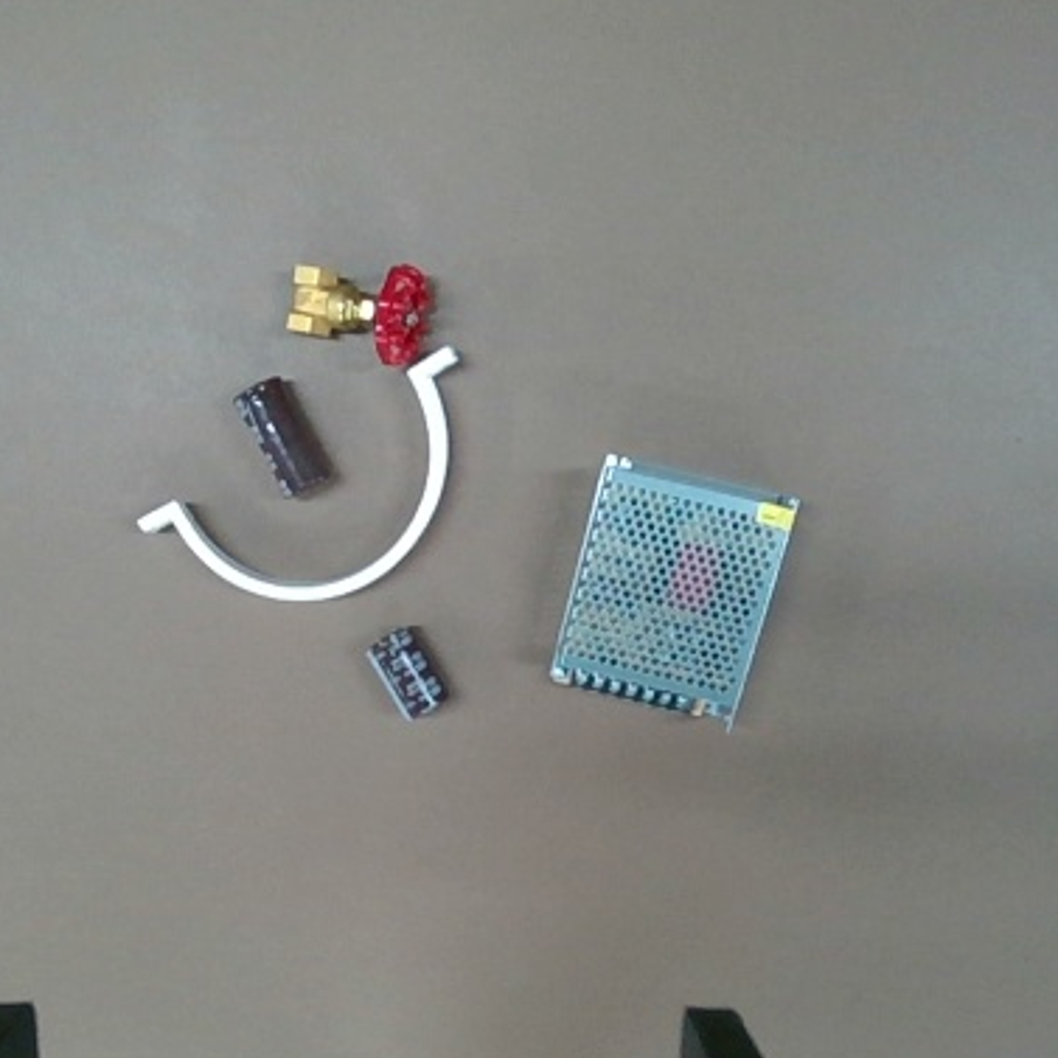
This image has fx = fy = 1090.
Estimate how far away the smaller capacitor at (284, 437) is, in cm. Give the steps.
Actual size: about 6.3 cm
Opposite edges: (256, 384), (311, 488)
Size in the image = sqrt((311 - 256)^2 + (488 - 384)^2) = 118 px
Depth = focal length * actual size / size in the image = 1090 * 6.3 / 118 = 58.2 cm
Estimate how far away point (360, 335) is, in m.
0.597
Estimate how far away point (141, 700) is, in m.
0.651
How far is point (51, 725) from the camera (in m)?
0.659
